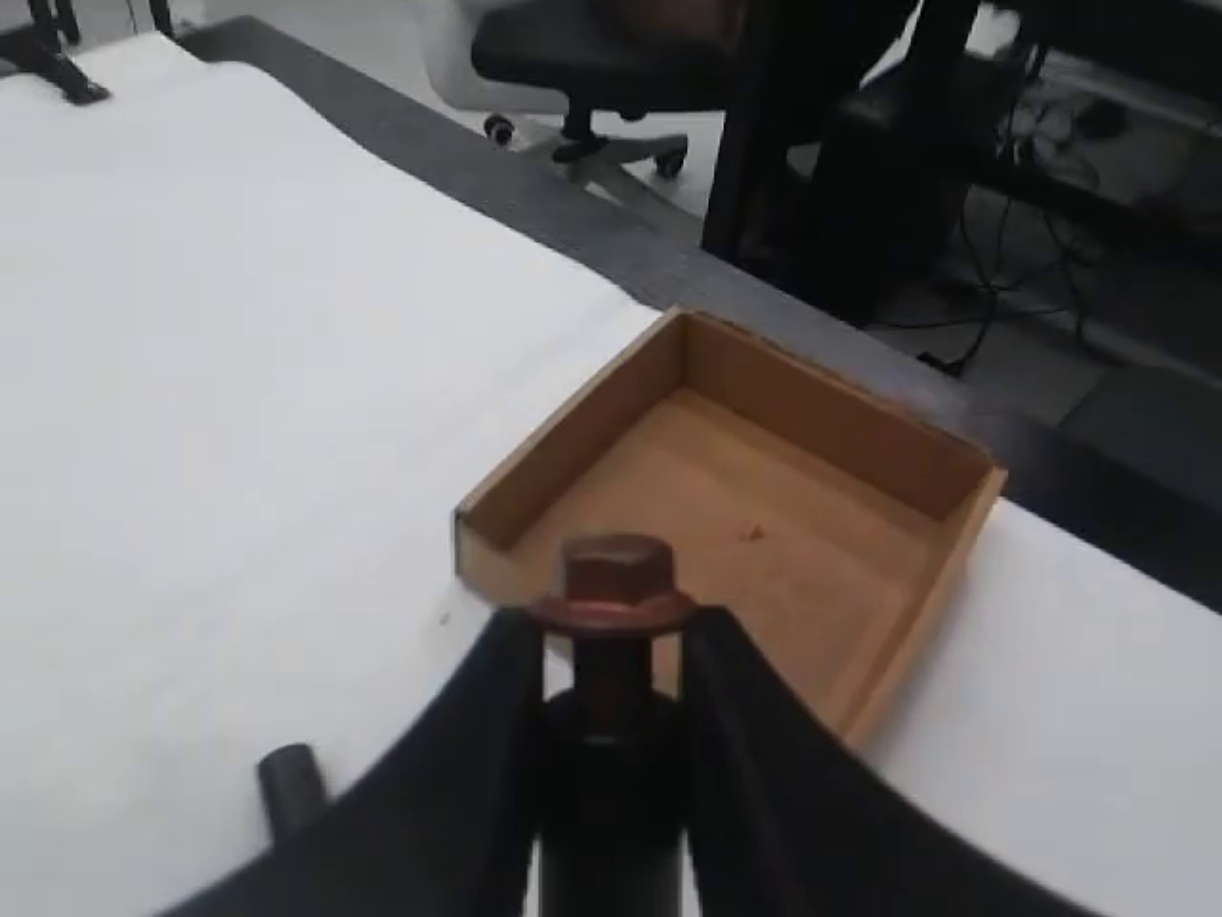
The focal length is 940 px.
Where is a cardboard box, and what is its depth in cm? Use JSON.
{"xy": [821, 514], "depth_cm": 39.5}
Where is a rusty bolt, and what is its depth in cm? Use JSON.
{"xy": [617, 577], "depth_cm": 10.9}
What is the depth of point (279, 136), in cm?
56.8
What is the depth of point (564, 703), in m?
0.111
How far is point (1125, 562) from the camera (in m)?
0.398
